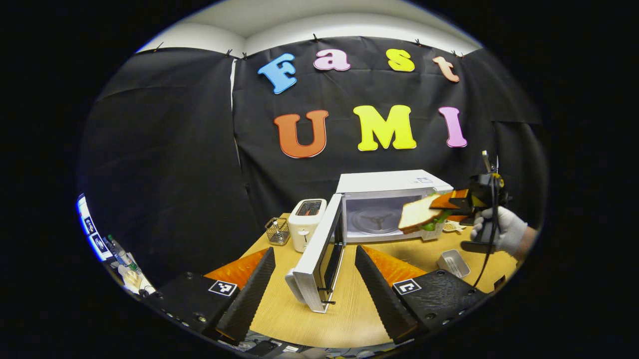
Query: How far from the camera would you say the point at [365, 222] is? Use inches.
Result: 23.7 inches
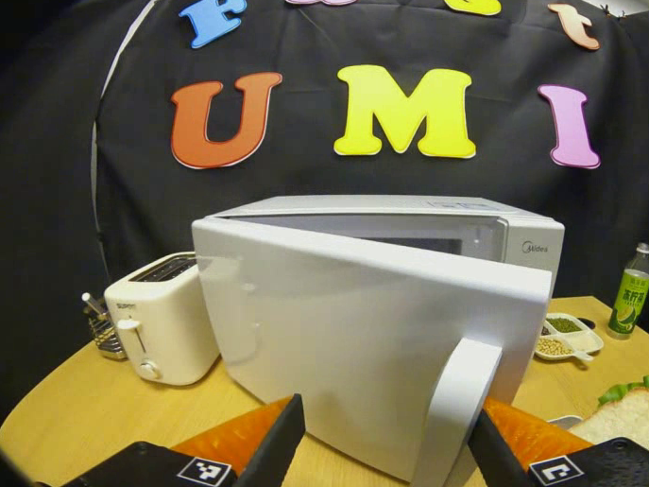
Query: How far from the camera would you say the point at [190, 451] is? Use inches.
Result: 3.2 inches
